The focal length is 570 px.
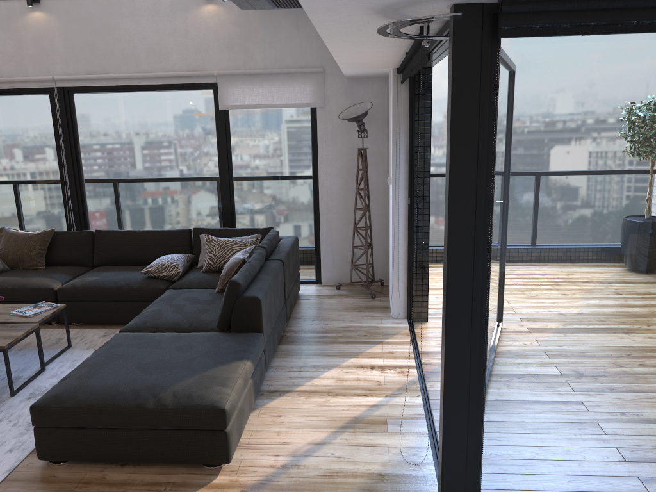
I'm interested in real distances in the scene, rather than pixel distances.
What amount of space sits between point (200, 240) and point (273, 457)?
9.20ft

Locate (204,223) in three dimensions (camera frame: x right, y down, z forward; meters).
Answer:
(-1.29, -0.32, 5.93)

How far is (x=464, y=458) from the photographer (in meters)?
2.29

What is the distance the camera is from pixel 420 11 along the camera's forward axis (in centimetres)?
202

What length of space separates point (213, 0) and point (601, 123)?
436 centimetres

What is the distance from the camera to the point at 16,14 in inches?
216

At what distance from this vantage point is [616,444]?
2.27 meters

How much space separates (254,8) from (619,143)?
2944 mm

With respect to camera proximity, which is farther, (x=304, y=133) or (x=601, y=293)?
(x=304, y=133)

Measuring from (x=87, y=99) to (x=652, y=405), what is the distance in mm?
5512

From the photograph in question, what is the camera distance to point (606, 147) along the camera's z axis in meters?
2.01

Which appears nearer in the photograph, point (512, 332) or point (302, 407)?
point (512, 332)

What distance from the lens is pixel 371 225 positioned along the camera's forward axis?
572 centimetres

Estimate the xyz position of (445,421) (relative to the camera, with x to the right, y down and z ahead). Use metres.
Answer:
(0.47, 0.66, 2.26)

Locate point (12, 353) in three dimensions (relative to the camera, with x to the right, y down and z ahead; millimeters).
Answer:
(-2400, 750, 4322)

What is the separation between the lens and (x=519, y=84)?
6.50ft

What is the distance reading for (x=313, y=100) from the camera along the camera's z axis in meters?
5.47

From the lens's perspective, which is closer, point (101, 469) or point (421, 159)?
point (101, 469)

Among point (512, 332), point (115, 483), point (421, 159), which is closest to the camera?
point (512, 332)

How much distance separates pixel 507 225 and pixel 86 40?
4939mm

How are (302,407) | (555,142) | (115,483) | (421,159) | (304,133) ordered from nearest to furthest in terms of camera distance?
(555,142) → (115,483) → (302,407) → (421,159) → (304,133)

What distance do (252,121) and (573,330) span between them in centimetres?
418

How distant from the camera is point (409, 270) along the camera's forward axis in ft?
15.6
